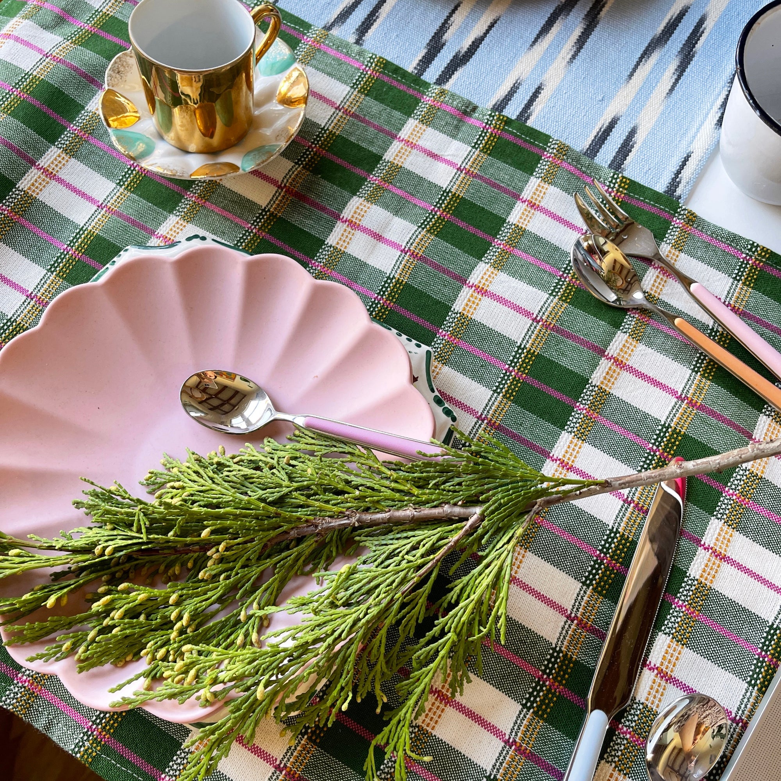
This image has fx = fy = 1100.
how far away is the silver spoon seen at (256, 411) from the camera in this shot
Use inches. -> 23.0 in.
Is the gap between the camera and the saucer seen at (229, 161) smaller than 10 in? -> Nope
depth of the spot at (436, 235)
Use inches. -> That's 25.7 in.
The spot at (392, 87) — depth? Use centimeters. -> It's 68.8 cm away.
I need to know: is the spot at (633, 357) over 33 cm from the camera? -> Yep
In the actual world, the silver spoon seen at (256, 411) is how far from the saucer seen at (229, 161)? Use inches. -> I get 6.3 in.
